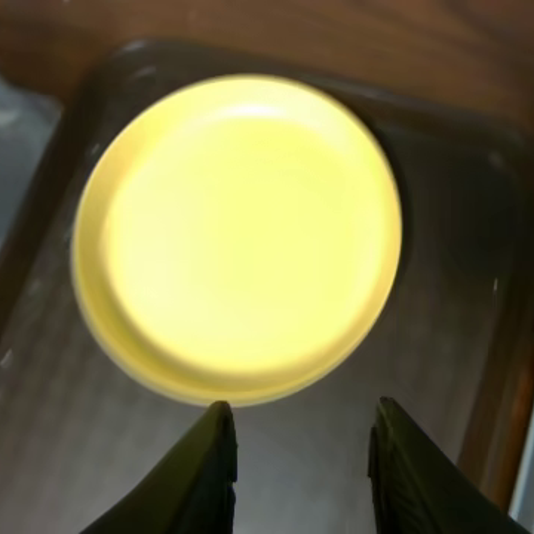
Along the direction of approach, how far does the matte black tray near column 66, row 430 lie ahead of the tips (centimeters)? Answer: 13.9 centimeters
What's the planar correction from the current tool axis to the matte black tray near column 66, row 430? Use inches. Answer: Left 5.2 inches / down 5.2 inches
